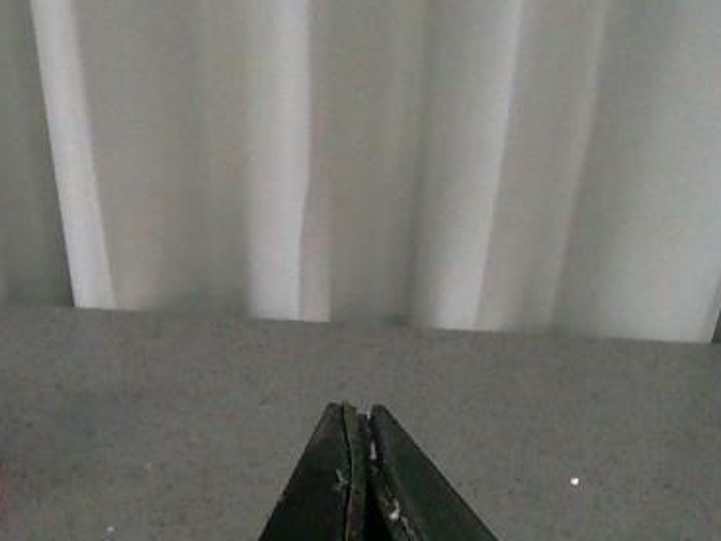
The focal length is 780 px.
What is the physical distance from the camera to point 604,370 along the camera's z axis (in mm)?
611

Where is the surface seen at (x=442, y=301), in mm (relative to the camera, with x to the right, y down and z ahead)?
(67, 26, 664)

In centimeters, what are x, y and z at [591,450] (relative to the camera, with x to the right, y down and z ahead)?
(14.9, 11.8, 53.0)

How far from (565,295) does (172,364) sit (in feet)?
1.097

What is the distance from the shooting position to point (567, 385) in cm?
59.1

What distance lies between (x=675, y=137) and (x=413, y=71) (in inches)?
7.74

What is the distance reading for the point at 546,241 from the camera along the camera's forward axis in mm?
645

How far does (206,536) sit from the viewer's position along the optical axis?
444 mm

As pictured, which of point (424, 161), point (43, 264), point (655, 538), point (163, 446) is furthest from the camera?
point (43, 264)

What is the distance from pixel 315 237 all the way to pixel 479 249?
0.421ft

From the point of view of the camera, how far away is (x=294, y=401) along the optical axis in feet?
1.823

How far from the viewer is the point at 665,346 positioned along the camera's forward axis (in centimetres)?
64.1

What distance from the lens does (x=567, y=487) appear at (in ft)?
1.634

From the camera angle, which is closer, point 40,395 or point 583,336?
point 40,395

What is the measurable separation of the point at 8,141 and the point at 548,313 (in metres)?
0.482

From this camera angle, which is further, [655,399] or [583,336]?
[583,336]

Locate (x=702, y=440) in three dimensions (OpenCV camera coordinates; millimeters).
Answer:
(225, 113, 544)

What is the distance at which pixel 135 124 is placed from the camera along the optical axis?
0.585 metres

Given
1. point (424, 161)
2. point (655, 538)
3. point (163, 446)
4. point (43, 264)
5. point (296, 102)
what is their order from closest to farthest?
point (655, 538) → point (163, 446) → point (296, 102) → point (424, 161) → point (43, 264)

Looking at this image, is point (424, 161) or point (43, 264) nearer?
point (424, 161)

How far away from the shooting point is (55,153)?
1.926 feet

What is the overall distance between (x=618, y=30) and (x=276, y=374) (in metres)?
0.346

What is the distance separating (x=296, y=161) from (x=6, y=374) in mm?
271
